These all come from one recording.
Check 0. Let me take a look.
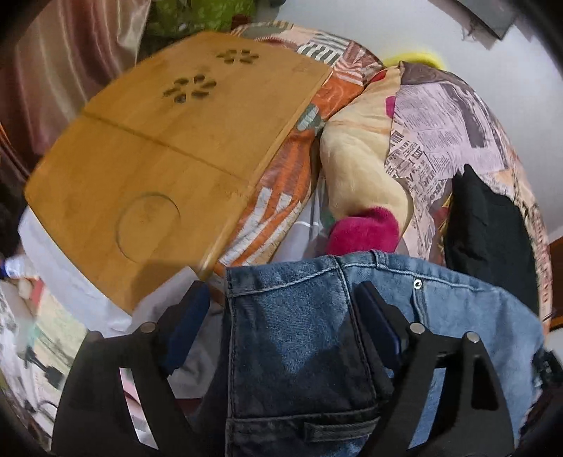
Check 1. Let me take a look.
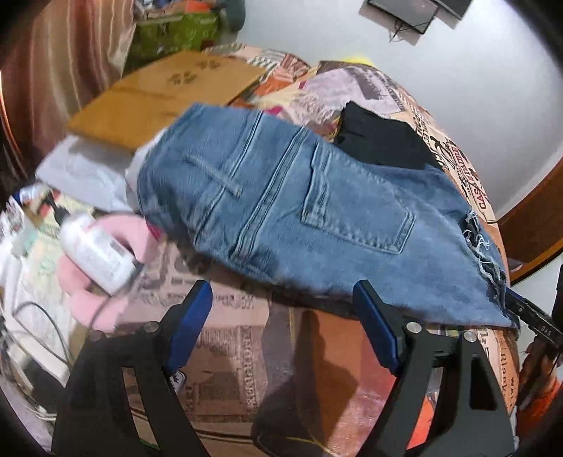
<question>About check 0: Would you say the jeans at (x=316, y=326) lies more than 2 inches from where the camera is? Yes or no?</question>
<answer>yes</answer>
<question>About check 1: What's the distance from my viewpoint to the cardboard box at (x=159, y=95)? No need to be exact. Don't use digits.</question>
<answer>fourteen inches</answer>
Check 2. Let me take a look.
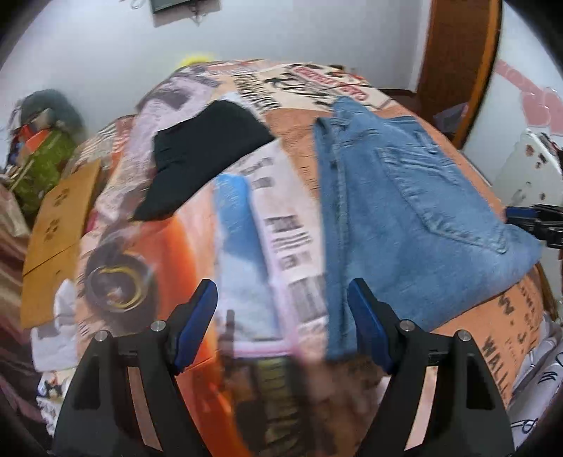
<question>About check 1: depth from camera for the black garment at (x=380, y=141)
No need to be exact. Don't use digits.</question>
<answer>fifteen inches</answer>
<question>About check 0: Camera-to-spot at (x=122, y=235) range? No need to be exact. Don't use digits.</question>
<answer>six inches</answer>
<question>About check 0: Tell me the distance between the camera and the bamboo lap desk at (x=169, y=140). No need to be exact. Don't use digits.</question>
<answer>eight inches</answer>
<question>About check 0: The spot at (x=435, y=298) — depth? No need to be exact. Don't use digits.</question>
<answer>five inches</answer>
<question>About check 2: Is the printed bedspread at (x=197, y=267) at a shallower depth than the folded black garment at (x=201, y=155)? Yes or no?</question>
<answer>yes</answer>
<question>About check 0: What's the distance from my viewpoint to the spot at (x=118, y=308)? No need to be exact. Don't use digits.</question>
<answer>six inches</answer>
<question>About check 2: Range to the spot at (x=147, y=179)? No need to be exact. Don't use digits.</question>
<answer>fifteen inches</answer>
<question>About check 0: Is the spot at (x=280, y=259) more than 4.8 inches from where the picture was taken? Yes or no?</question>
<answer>yes</answer>
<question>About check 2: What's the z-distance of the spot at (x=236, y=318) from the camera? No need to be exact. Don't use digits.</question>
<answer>six inches</answer>
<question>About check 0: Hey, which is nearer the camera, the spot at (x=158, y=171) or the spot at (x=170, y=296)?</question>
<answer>the spot at (x=170, y=296)</answer>
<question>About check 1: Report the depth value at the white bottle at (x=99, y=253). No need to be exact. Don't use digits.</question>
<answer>eight inches</answer>
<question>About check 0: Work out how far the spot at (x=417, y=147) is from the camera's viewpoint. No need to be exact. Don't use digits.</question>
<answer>ten inches</answer>
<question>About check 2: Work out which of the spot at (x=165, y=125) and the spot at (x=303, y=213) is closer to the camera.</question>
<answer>the spot at (x=303, y=213)</answer>
